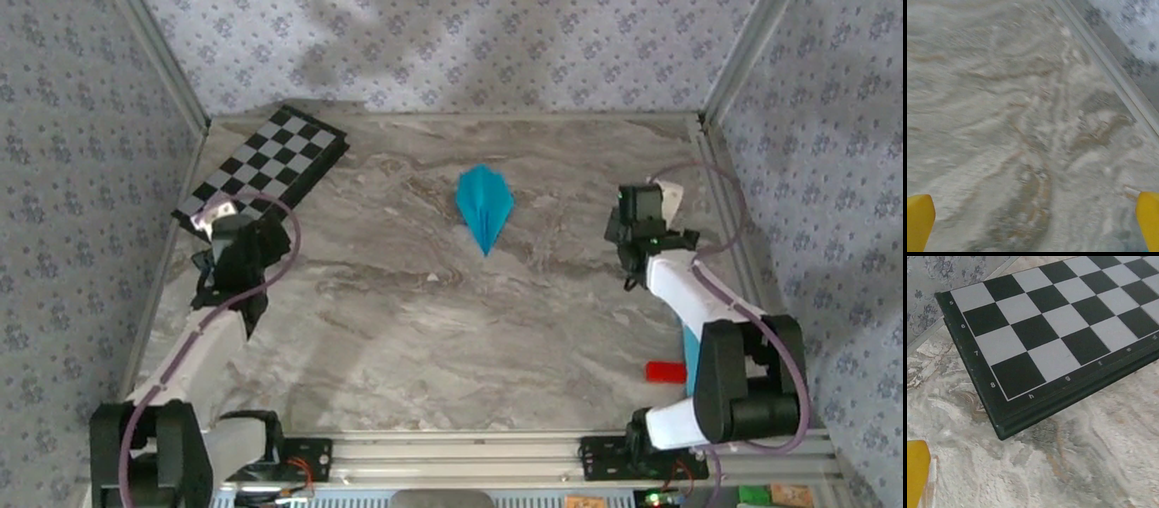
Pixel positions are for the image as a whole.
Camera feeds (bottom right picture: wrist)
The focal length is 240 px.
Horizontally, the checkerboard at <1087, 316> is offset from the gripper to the right.
